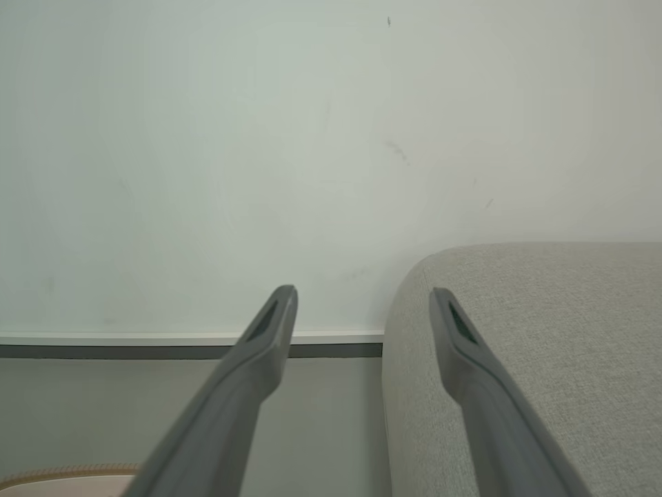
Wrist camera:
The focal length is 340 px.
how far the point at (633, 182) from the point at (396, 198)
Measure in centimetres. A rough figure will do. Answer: They're about 40 centimetres apart.
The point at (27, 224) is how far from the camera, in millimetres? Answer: It's about 601 millimetres away.
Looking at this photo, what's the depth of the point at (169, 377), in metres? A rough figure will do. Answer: 0.69 metres, roughly.
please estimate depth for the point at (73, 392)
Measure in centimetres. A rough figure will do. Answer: Depth: 66 centimetres.
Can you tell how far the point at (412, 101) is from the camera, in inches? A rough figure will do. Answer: 19 inches from the camera.
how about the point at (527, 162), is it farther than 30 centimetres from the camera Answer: Yes.
